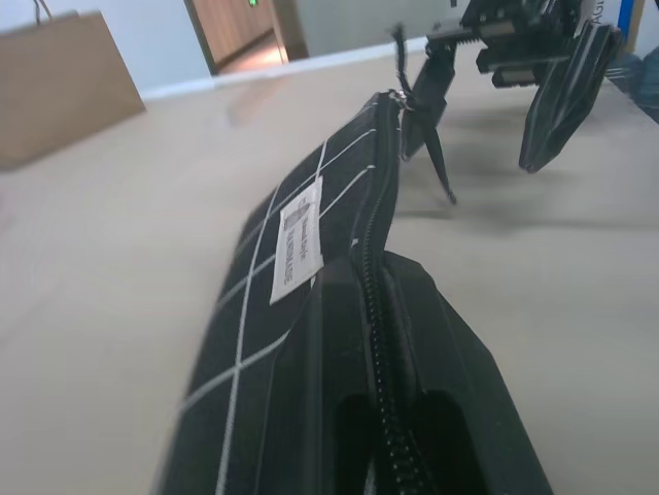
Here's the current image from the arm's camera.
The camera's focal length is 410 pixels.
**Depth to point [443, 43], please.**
about 23.9 cm

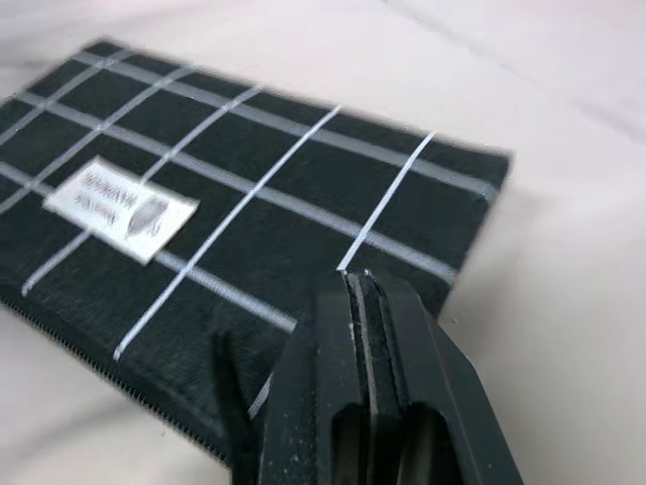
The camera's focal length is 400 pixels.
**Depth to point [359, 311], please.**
about 7.2 cm

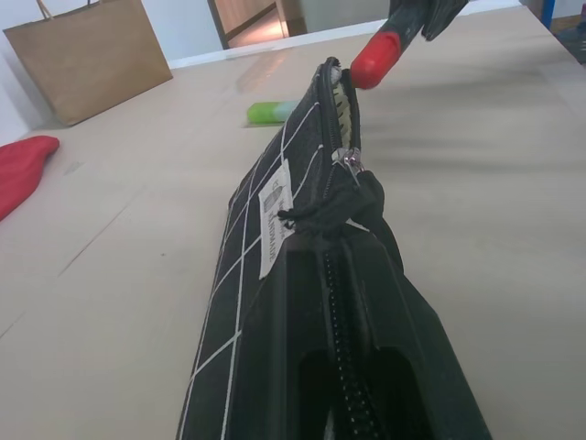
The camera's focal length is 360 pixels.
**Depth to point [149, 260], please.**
about 25.8 cm

